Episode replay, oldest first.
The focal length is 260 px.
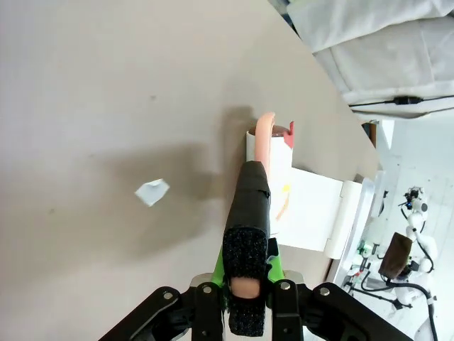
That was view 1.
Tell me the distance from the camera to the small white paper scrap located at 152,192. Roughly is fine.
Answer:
About 7 in
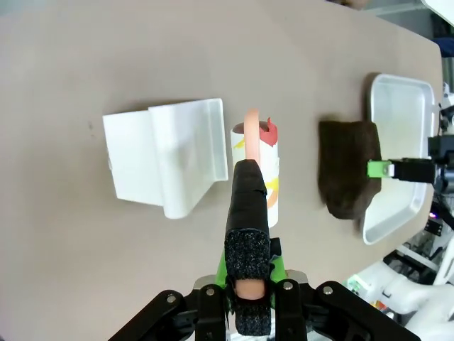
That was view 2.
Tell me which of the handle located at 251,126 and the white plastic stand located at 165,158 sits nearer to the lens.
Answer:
The handle
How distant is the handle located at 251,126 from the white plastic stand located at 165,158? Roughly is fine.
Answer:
About 3 in
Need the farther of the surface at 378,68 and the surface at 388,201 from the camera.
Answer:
The surface at 388,201
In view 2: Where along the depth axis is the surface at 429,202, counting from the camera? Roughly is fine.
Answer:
About 26 in
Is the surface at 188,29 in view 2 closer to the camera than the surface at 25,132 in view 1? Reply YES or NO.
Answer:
NO
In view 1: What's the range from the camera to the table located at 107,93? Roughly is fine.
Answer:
About 5 in
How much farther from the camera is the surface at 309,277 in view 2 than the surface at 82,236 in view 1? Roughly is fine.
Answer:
14 in
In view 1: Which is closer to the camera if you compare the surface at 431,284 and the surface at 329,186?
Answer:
The surface at 329,186
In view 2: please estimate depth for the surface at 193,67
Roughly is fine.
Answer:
About 12 in
